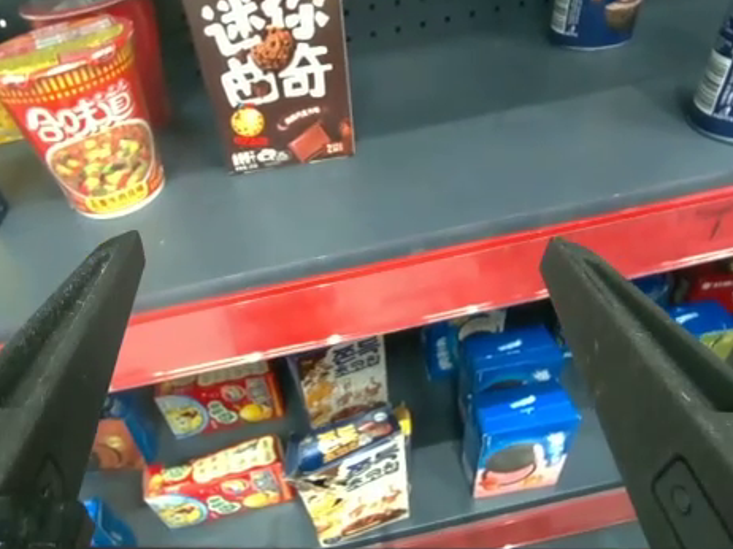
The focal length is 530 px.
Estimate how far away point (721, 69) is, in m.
0.30
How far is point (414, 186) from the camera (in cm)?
32.7
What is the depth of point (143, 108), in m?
0.33
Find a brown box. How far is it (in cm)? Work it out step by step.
Location: (267, 30)
Edges: (206, 81), (347, 68)
Span in the image = sqrt((347 - 206)**2 + (81 - 68)**2) = 142 px
True span ~ 8.7 cm
Distance from the camera = focal length * true span / span in the image = 530 * 8.7 / 142 = 32.5 cm
